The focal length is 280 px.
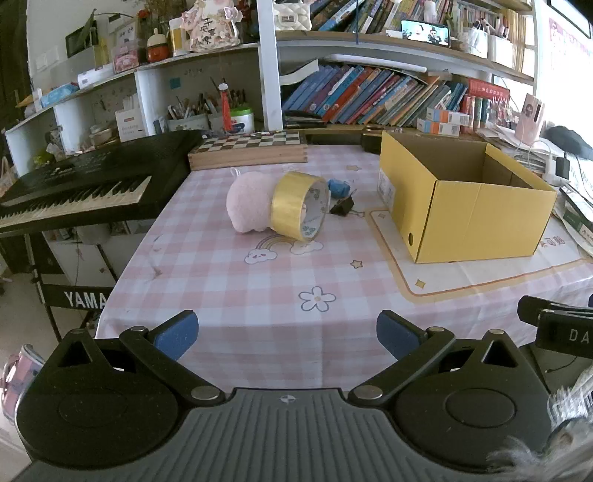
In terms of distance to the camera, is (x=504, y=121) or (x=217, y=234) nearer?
(x=217, y=234)

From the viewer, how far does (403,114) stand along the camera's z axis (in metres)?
0.762

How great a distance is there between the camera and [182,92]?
88.4 cm

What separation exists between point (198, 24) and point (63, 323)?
155.0cm

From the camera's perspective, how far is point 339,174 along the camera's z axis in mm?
567

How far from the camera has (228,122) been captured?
2.380ft

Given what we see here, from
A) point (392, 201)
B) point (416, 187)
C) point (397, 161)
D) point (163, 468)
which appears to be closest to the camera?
point (163, 468)

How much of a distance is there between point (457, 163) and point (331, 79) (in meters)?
0.470

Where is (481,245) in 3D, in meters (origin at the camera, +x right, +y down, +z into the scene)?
(0.263, -0.002, 0.307)

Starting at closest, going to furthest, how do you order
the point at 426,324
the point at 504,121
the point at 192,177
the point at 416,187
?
the point at 426,324 → the point at 416,187 → the point at 192,177 → the point at 504,121

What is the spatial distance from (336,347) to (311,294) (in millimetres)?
69

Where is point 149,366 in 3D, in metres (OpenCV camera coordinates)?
(-0.039, 0.034, 0.067)

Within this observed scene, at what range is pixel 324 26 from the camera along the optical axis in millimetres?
588

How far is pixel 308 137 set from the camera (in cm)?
76.9

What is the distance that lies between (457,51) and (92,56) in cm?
130.1

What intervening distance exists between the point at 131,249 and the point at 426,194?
1124 mm

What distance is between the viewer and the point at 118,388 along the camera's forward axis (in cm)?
5.4

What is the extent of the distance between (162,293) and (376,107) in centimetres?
79.0

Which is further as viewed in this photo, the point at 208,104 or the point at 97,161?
the point at 208,104

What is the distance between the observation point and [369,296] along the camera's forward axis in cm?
29.9

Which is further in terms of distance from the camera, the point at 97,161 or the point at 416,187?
the point at 97,161

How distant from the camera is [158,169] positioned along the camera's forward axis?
59.5 cm

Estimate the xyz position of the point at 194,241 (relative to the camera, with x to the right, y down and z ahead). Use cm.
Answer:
(-13.9, -0.8, 40.3)
